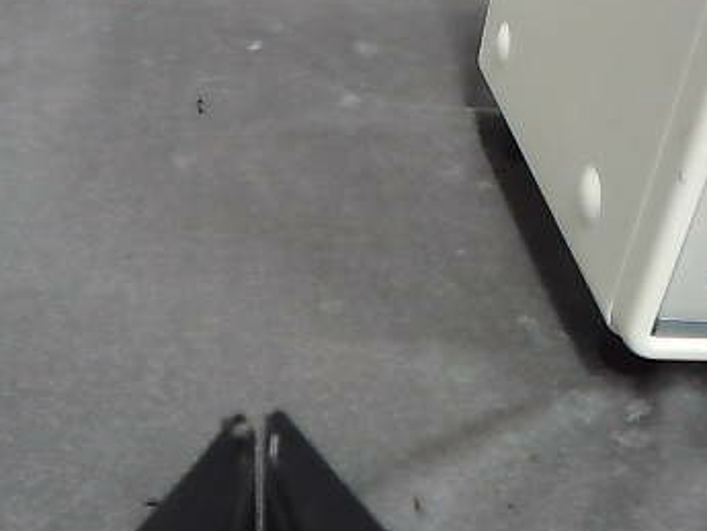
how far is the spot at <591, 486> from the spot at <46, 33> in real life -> 387 millimetres
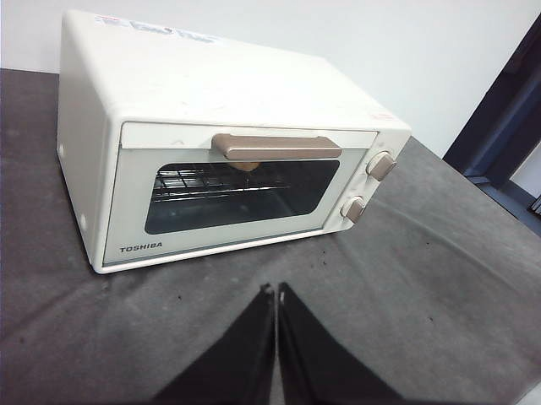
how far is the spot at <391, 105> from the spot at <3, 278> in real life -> 1218 millimetres
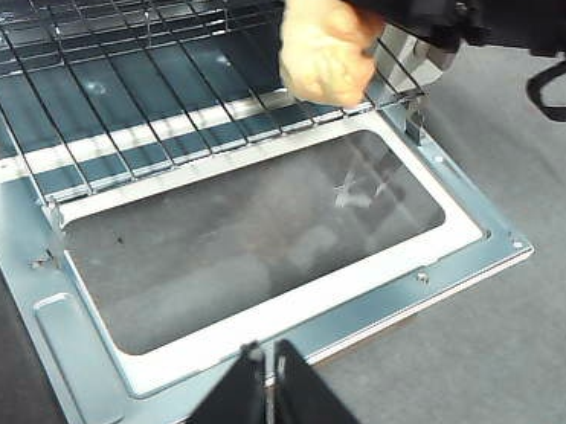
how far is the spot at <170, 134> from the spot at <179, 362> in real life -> 151 millimetres
